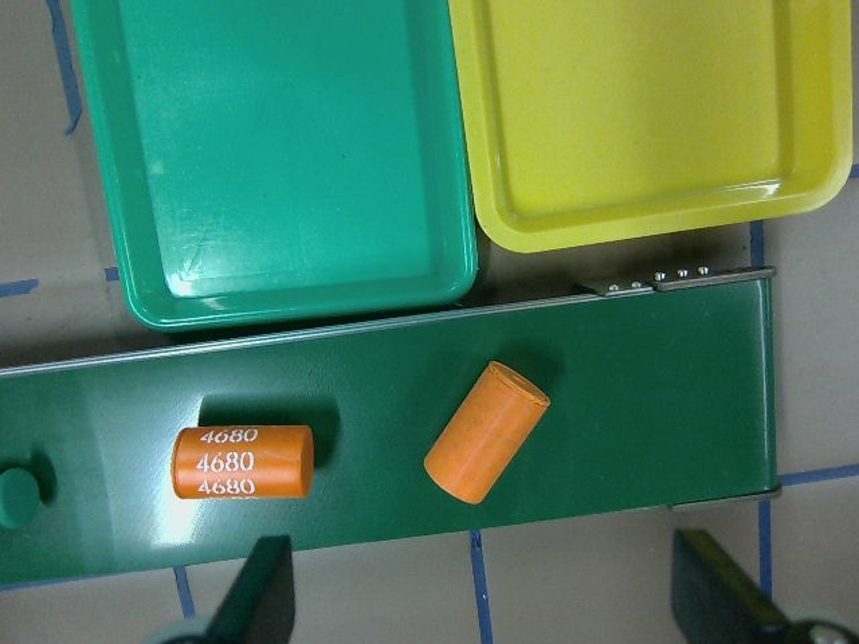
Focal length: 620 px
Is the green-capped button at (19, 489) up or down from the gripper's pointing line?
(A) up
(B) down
B

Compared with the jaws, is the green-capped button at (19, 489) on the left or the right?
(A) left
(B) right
A

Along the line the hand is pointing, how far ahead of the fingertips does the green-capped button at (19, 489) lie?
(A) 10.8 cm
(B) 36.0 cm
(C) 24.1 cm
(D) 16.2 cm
C

